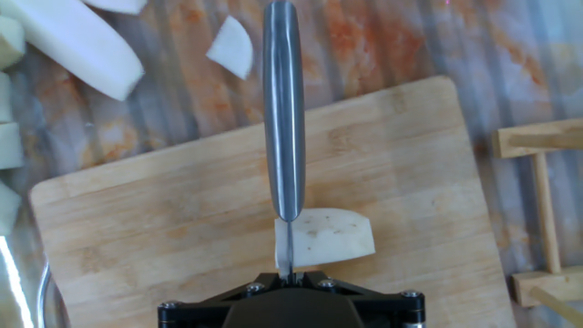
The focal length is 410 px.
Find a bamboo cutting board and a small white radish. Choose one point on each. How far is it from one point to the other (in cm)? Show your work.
Bamboo cutting board: pixel (157, 219), depth ≈ 31.5 cm
Small white radish: pixel (230, 51), depth ≈ 32.1 cm
Gap across the image ≈ 14.1 cm
Depth gap = 32.1 - 31.5 = 0.6 cm
Straight-line distance = √(gap across the image² + depth gap²) = √(14.1² + 0.6²) = 14.1 cm
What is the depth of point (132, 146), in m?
0.33
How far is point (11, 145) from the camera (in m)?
0.32
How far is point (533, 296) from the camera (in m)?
0.31
